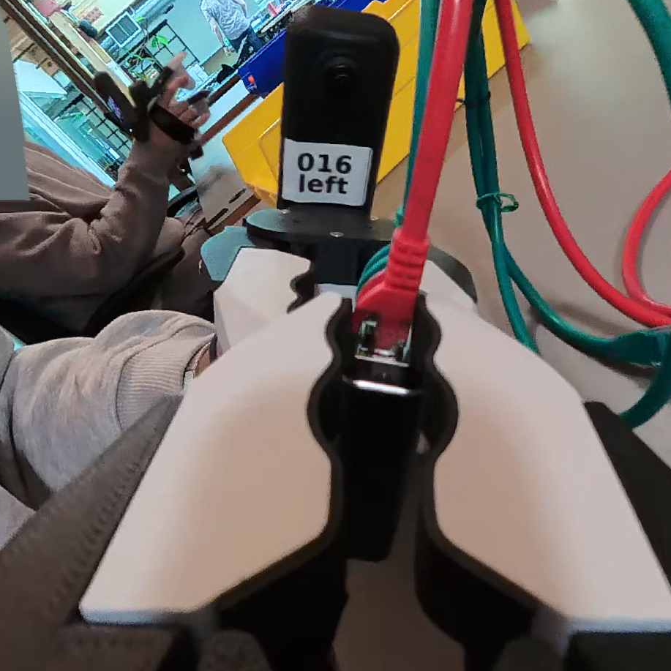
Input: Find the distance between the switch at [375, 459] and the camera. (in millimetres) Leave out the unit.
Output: 130
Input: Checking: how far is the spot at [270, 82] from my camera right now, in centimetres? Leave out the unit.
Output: 136.9
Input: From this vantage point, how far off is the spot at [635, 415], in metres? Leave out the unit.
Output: 0.155
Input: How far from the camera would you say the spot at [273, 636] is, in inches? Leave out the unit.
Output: 2.8
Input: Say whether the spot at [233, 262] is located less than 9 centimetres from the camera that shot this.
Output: no
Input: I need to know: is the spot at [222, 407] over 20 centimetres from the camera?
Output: no
